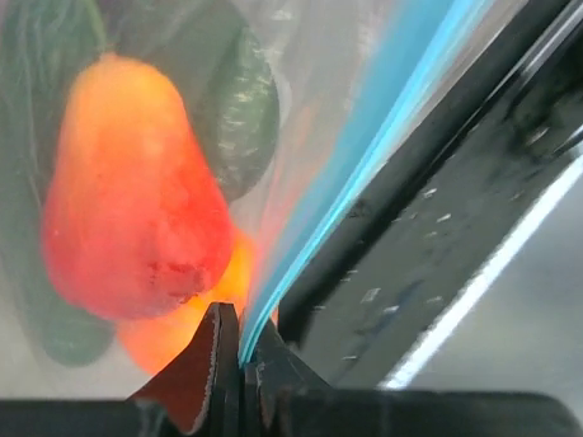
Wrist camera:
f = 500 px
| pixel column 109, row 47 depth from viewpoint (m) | 0.273 |
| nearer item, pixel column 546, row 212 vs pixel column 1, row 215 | pixel column 1, row 215 |
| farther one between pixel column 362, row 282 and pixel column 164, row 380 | pixel column 362, row 282 |
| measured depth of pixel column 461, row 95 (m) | 0.406 |
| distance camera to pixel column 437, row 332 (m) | 0.446 |
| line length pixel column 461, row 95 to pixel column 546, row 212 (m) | 0.157 |
